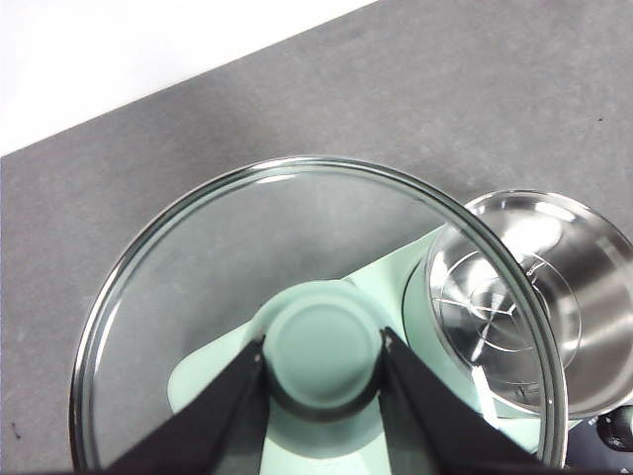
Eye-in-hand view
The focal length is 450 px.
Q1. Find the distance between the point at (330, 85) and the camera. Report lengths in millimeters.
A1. 539 mm

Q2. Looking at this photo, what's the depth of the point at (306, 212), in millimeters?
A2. 472 mm

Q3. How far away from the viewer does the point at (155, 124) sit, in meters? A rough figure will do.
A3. 0.51 m

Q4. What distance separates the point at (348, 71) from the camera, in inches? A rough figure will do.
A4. 22 in

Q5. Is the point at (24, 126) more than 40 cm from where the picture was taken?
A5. Yes

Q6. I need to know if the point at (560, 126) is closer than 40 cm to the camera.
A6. No

